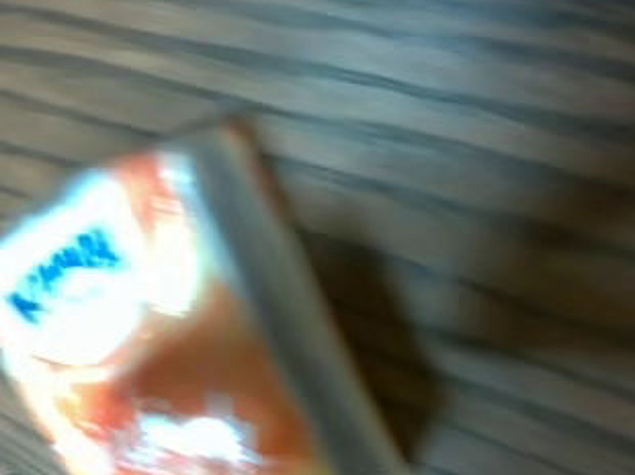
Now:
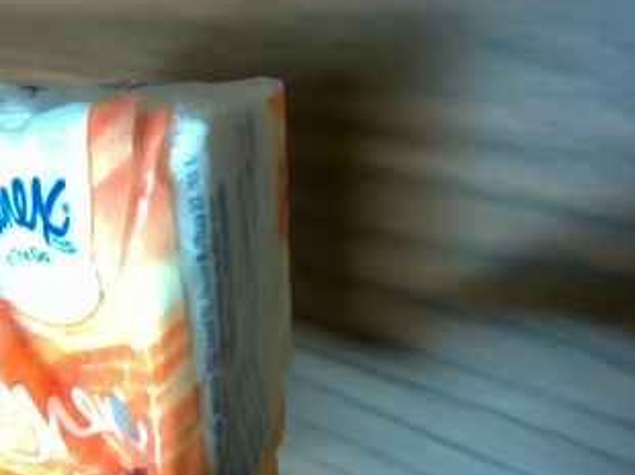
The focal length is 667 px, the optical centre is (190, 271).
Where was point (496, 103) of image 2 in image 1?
[226, 20]
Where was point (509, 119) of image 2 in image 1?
[235, 35]
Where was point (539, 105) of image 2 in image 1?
[258, 24]
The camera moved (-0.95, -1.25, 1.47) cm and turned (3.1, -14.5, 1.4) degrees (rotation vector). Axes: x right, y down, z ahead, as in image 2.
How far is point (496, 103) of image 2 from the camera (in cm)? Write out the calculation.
Same point in image 1: (226, 20)
Lens distortion: small
With the camera's turn undone = (226, 20) rotated by (-3.1, 14.5, -1.4) degrees = (393, 47)
Parallax in x = 393 − 496 = -103 px
Pixels from centre = 393 − 190 = 203 px
Depth = (focal length × move right − pixels from centre × move ahead) / parallax = (667 × (-0.95) − 203 × 1.47) / (-103) = (-633.65 − 298.41) / (-103) = -932.06 / (-103) = 9.0 cm
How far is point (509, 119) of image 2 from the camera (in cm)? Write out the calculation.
Same point in image 1: (235, 35)
Lens distortion: small
With the camera's turn undone = (235, 35) rotated by (-3.1, 14.5, -1.4) degrees = (403, 61)
Parallax in x = 403 − 509 = -106 px
Pixels from centre = 403 − 190 = 213 px
Depth = (focal length × move right − pixels from centre × move ahead) / parallax = (667 × (-0.95) − 213 × 1.47) / (-106) = (-633.65 − 313.11) / (-106) = -946.76 / (-106) = 8.9 cm
